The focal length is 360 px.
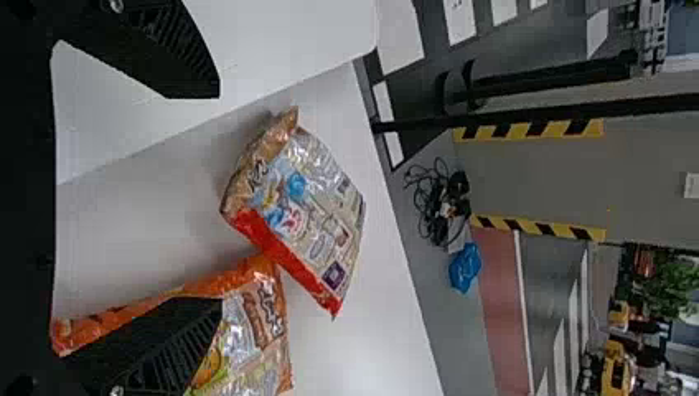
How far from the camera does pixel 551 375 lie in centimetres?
480.5

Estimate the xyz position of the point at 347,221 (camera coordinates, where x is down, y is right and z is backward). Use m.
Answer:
(0.031, -0.010, -0.432)

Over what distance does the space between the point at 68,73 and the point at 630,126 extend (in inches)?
82.18

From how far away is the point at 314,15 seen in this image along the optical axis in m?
0.393

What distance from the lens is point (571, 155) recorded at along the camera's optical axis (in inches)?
73.27

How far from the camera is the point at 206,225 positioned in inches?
14.34

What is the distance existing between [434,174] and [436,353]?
3.800 feet

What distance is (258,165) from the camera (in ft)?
1.144

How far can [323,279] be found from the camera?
39.7 cm

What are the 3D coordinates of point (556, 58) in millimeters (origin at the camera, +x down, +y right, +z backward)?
(-1532, 2235, -3945)

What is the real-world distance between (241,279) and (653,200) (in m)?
2.062

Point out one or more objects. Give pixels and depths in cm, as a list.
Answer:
- side table (379, 330): 58.9 cm

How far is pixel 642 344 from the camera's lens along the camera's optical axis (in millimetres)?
8858

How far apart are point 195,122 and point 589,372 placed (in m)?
8.721

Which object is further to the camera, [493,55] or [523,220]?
[493,55]

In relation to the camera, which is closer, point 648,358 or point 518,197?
point 518,197

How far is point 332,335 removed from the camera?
508 mm

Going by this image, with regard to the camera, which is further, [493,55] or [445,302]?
[493,55]
